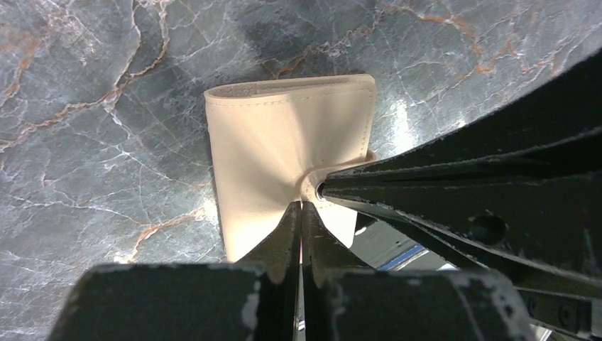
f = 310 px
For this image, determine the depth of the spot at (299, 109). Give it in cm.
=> It's roughly 13 cm from the lens.
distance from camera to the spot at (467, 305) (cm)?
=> That's 3 cm.
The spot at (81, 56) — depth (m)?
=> It's roughly 0.10 m from the lens.
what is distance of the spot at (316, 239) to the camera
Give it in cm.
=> The camera is 10 cm from the spot at (316, 239).
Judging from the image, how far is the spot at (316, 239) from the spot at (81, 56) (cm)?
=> Just about 10 cm.
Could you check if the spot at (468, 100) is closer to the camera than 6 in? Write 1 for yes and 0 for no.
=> 0
